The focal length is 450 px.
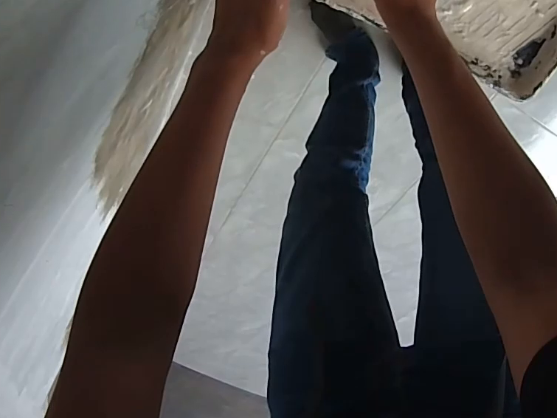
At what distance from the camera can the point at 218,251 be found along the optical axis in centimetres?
166.3

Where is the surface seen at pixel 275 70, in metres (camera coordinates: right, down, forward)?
(-0.009, -0.338, 1.075)

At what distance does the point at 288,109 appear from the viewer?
3.749ft

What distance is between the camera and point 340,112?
811 millimetres

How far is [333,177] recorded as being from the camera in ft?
2.192

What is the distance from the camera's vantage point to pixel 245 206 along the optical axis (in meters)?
1.444

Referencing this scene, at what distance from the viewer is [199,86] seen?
12.92 inches

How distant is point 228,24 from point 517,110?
2.943ft

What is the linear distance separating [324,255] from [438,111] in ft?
1.029

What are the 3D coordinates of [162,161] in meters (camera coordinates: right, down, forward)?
(-0.084, -0.033, 0.320)

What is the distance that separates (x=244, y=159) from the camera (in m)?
1.275

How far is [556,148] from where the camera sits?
103.7 centimetres

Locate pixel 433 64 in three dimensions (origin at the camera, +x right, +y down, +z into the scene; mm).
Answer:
(119, -108, 320)

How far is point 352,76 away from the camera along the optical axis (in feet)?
2.852
